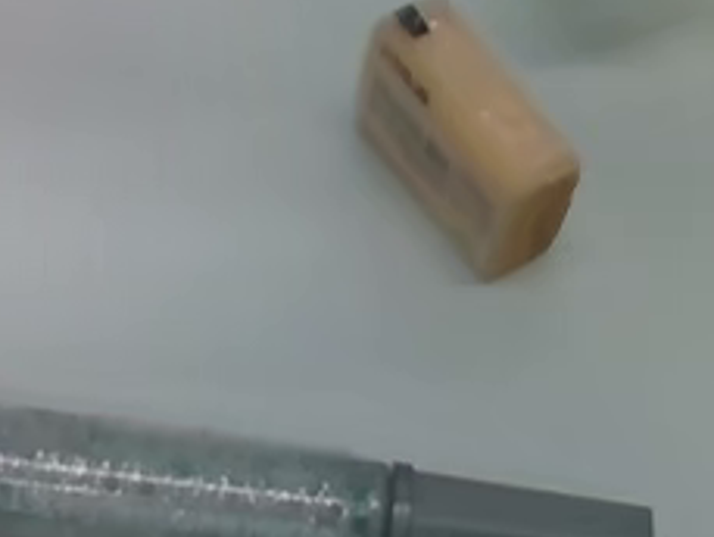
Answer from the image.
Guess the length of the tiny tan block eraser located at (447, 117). 0.036 m
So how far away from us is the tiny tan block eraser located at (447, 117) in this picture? 0.239 m
